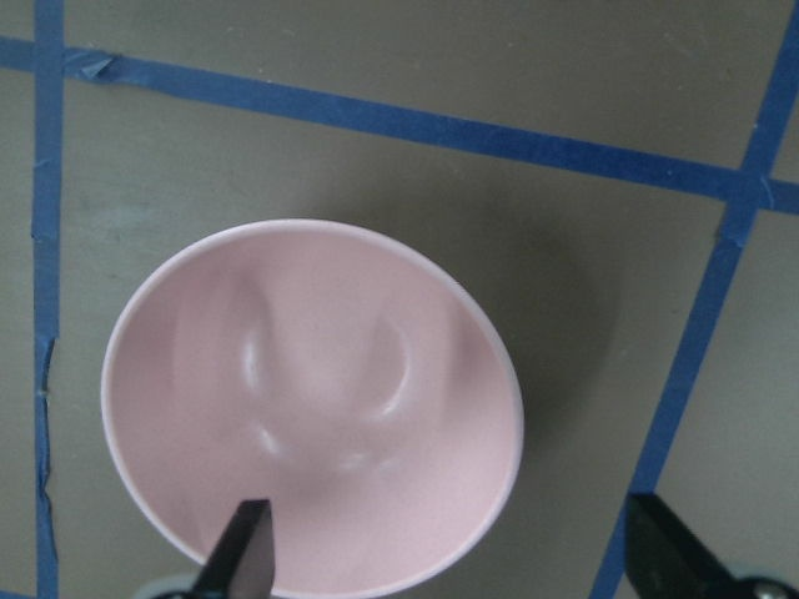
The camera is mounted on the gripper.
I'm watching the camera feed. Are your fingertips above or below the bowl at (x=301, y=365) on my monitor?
below
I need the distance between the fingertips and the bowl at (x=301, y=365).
8 centimeters
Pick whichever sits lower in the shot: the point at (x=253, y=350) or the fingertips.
the fingertips
